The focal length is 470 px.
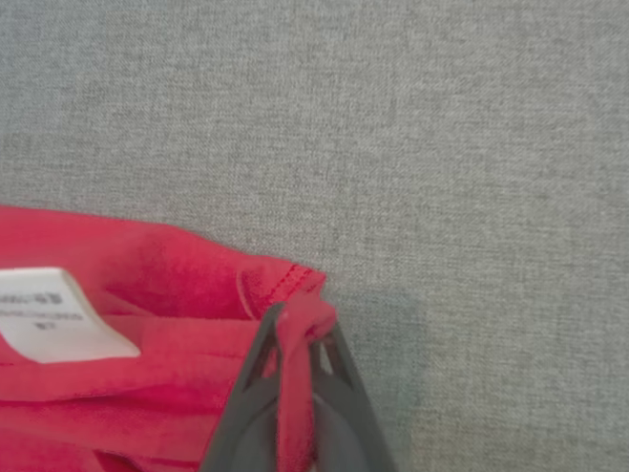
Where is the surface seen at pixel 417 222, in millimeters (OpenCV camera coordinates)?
(30, -4, 140)

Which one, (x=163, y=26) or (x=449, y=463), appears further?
(x=163, y=26)

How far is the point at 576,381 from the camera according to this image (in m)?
0.128

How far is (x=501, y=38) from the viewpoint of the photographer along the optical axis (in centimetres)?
14.7

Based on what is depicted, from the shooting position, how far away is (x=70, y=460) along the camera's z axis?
139mm

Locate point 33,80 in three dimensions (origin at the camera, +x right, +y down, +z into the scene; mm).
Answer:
(-101, -56, 168)

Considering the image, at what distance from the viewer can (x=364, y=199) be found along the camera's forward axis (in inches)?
5.62

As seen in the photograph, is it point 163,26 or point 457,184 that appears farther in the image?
point 163,26

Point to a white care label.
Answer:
[40,326]

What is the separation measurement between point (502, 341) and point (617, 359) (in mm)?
30

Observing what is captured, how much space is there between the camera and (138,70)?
16.2 cm

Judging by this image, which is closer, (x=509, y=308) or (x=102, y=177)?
(x=509, y=308)

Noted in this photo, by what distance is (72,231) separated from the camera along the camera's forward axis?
15.0 cm

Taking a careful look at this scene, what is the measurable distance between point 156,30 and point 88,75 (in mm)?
29

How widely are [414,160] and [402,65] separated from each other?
3.1cm

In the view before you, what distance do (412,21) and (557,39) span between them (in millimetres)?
43

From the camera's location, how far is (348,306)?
5.41 inches

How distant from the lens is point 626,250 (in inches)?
5.19
